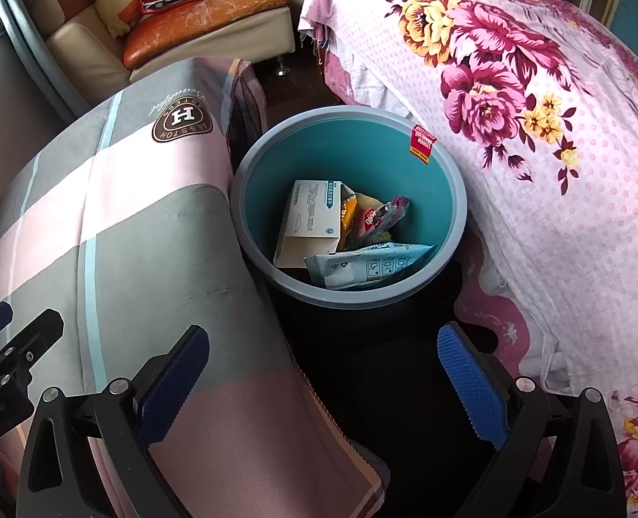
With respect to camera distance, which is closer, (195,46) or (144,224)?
(144,224)

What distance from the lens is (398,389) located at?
404 millimetres

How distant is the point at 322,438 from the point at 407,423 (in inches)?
10.22

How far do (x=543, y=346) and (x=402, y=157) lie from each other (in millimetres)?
311

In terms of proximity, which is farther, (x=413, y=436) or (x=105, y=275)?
(x=413, y=436)

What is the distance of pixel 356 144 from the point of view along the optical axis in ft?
1.12

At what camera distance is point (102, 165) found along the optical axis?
0.24 meters

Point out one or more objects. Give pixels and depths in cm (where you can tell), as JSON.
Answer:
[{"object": "flowered bedspread", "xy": [558, 137]}, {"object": "orange-yellow packet", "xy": [350, 210], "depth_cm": 31.8}]

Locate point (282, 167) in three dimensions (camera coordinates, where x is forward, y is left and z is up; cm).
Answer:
(33.6, 4.6, 11.3)

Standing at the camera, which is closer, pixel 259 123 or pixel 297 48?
pixel 259 123

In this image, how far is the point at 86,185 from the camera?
0.773ft

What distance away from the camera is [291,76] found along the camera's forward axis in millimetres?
1024

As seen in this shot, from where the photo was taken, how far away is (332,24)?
1.400ft

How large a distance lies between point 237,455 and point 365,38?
55.7 centimetres

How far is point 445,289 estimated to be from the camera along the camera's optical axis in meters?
0.51

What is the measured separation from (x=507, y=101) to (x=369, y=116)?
165mm

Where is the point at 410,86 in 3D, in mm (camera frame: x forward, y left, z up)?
(346, -136, 256)

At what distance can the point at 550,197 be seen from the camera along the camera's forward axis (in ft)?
0.68
